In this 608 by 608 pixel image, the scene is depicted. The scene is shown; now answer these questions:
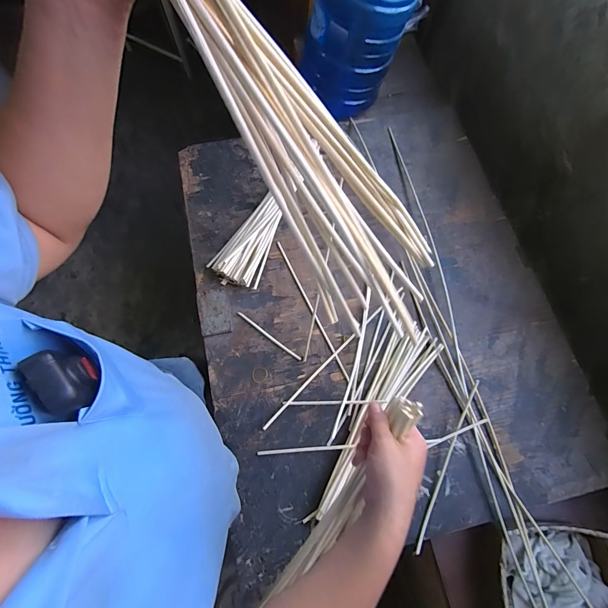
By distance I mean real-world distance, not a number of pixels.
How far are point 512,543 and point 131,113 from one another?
2.285 m

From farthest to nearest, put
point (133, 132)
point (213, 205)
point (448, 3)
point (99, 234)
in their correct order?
point (133, 132) → point (99, 234) → point (448, 3) → point (213, 205)

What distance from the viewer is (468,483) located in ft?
2.433

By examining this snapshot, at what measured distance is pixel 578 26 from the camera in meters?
0.789

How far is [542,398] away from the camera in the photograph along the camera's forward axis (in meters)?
0.803

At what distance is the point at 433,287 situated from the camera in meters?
0.891

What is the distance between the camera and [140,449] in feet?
1.018

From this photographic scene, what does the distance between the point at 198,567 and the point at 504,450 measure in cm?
71.6

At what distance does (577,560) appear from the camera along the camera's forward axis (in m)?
0.699

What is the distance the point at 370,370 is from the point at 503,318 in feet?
1.254

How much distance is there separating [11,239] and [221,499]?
38.1 centimetres

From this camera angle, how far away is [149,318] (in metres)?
1.499

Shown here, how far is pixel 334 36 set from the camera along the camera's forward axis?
904 mm

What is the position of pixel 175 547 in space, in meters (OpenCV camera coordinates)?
(-0.115, 0.219, 0.298)

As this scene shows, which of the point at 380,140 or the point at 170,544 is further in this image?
the point at 380,140

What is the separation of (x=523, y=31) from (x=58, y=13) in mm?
1178

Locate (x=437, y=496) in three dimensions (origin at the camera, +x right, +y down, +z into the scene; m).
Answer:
(0.294, 0.423, 0.733)

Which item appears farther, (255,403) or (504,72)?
(504,72)

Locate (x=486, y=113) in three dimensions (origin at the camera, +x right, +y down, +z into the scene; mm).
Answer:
(578, -607, 1057)

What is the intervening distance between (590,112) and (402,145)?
453 mm

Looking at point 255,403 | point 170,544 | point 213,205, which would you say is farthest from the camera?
point 213,205

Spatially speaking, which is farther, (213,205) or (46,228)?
(213,205)

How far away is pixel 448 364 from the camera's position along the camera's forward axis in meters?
0.834
